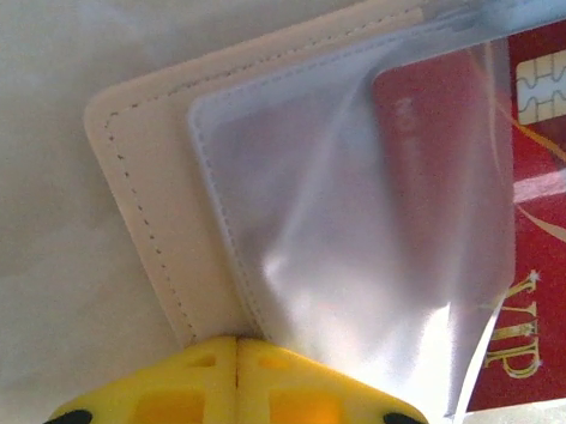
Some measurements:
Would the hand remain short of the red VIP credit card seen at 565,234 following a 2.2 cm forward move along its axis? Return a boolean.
False
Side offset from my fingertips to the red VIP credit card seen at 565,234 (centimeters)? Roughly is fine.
6 right
